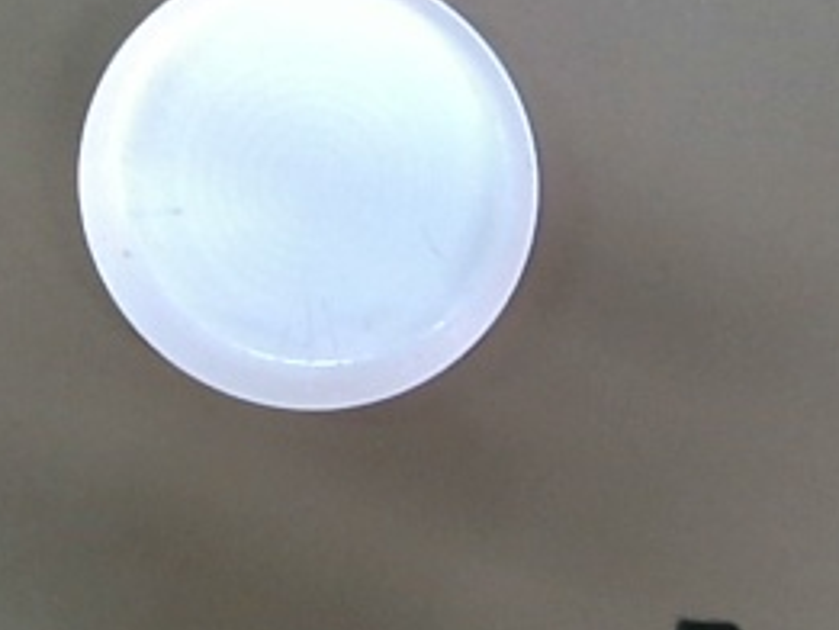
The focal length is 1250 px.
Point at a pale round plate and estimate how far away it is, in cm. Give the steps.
Location: (310, 146)
Edge pixels: (146, 20), (471, 345)
Span in the image = √((471 − 146)² + (345 − 20)²) = 460 px
True span ≈ 18.6 cm
Distance = focal length × true span / span in the image = 1250 × 18.6 / 460 = 50.5 cm
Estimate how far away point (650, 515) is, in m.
0.54
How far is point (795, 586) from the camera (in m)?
0.54
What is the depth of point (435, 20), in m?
0.49
